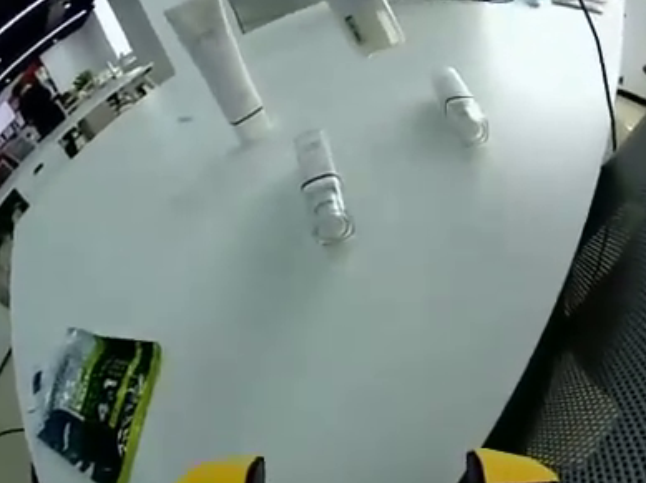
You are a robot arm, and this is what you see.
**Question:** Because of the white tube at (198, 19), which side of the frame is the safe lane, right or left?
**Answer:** right

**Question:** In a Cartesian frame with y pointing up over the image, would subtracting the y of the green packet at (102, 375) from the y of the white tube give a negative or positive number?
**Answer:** positive

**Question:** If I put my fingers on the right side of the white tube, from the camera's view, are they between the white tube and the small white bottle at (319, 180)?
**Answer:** yes

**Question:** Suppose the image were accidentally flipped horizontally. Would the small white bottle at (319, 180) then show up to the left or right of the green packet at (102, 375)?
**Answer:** left

